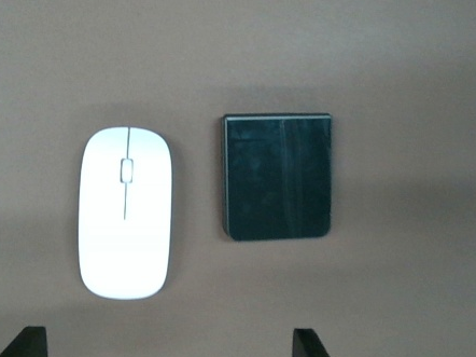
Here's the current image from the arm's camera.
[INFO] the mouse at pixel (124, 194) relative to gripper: 3 centimetres left, 5 centimetres up, 10 centimetres forward.
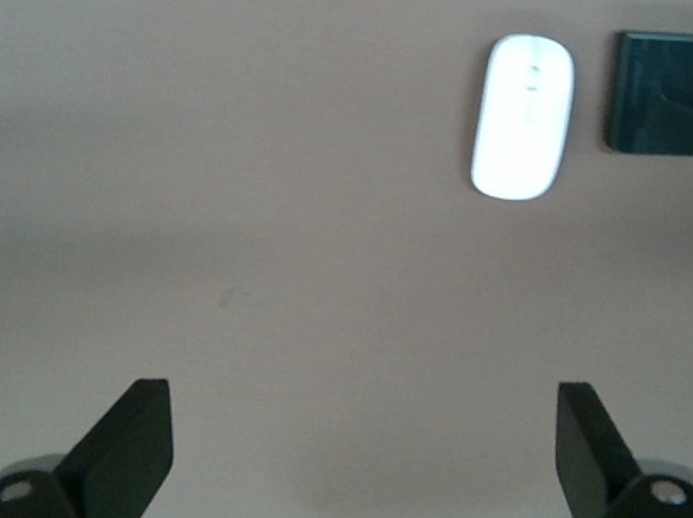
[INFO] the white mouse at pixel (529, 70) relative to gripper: 9 centimetres right, 10 centimetres up, 27 centimetres forward.
